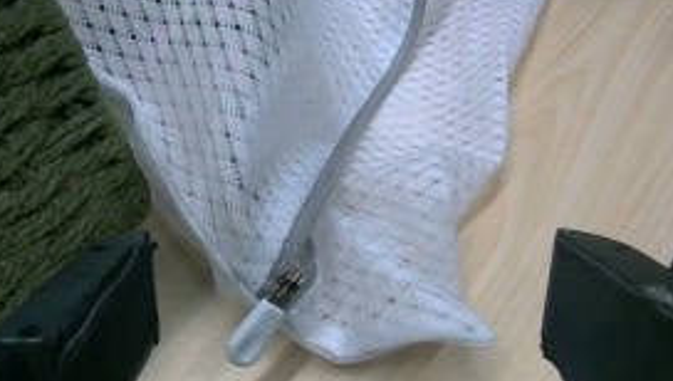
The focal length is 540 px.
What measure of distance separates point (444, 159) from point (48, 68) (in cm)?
11.6

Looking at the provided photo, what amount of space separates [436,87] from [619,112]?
0.251 feet

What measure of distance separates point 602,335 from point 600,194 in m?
0.14

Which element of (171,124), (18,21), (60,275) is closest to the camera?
(60,275)

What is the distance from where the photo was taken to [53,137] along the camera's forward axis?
139mm

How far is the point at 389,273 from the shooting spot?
6.38 inches

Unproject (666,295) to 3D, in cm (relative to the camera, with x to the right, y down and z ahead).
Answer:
(4.4, 1.4, 7.3)

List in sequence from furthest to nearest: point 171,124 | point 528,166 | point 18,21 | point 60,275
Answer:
point 528,166 > point 171,124 > point 18,21 > point 60,275

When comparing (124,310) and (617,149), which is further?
(617,149)

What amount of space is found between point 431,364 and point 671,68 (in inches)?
7.11

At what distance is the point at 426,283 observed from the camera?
0.16 m

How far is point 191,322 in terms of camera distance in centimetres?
16.5

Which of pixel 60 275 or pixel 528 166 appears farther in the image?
pixel 528 166

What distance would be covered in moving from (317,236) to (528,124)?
107mm

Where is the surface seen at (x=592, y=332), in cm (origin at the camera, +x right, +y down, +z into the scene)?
(3.9, 2.2, 8.3)

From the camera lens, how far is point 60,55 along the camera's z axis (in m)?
0.13

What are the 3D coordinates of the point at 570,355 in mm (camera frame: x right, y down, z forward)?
(38, 27, 88)

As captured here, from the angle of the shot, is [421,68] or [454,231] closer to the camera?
[454,231]

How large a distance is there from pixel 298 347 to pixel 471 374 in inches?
2.06

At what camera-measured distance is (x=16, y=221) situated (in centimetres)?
13.9

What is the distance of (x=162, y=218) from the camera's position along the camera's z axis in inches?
7.34

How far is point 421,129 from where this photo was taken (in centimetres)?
21.0

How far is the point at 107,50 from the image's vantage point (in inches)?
6.16
